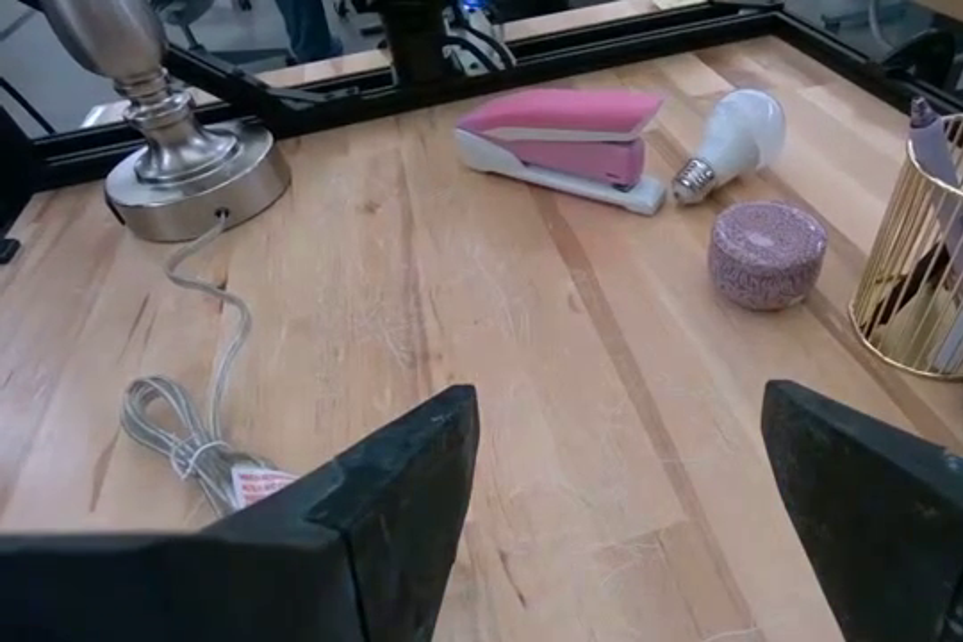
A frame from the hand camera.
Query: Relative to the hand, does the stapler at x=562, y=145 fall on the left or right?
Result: left
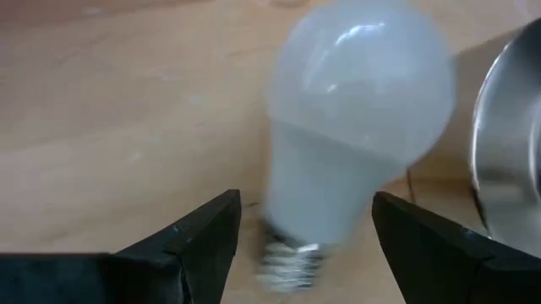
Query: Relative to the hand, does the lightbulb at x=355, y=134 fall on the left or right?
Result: right
